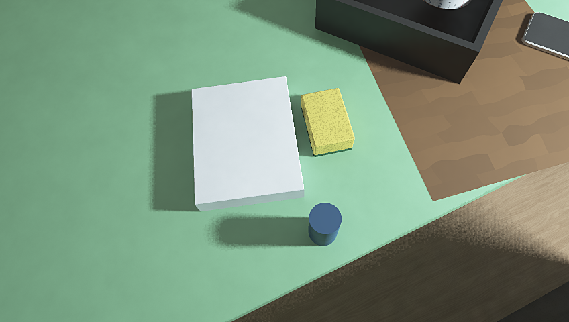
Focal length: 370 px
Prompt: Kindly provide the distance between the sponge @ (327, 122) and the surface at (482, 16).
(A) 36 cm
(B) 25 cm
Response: (A) 36 cm

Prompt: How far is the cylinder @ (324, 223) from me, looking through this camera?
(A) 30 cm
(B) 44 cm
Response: (B) 44 cm

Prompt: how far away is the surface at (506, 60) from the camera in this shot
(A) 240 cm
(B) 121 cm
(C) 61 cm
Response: (C) 61 cm

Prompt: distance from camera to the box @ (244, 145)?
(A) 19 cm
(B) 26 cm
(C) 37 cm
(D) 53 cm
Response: (D) 53 cm

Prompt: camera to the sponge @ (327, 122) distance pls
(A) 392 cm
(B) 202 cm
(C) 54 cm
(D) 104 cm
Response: (C) 54 cm

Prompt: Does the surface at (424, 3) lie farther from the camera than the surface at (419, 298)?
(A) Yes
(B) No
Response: (B) No

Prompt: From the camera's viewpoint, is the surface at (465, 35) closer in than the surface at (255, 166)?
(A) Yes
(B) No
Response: (B) No

